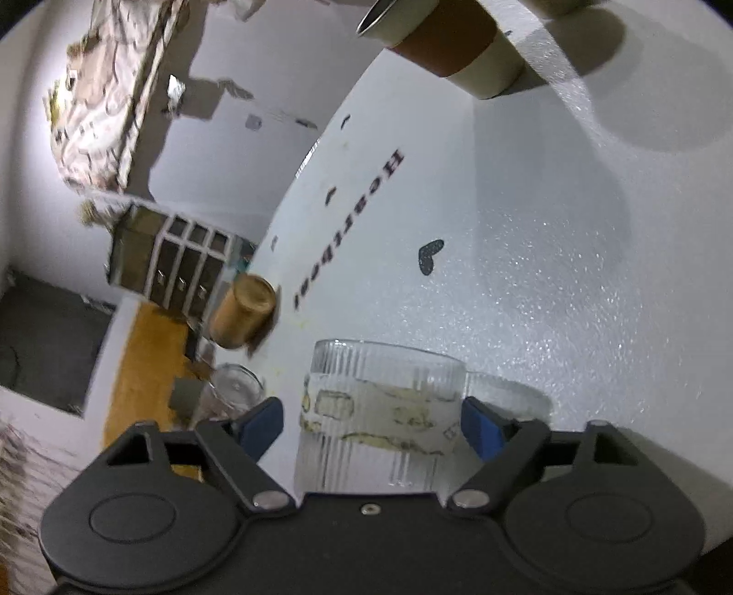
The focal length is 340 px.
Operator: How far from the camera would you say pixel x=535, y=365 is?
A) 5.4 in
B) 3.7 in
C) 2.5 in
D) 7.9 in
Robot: A)
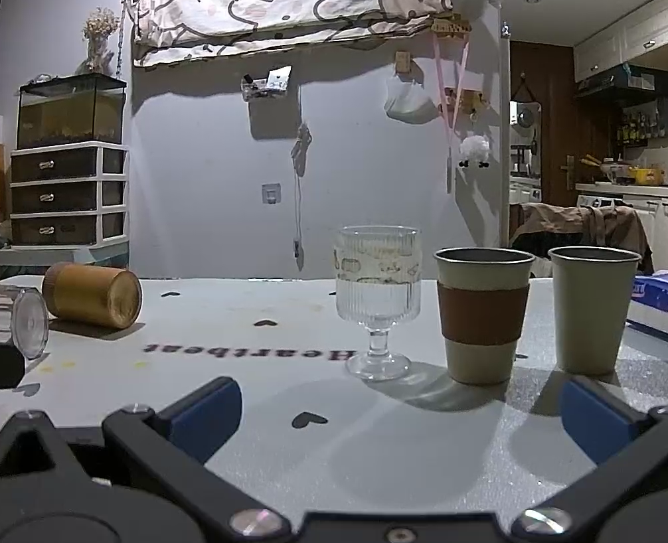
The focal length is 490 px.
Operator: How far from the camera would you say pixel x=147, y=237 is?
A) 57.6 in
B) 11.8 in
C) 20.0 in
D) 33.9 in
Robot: A)
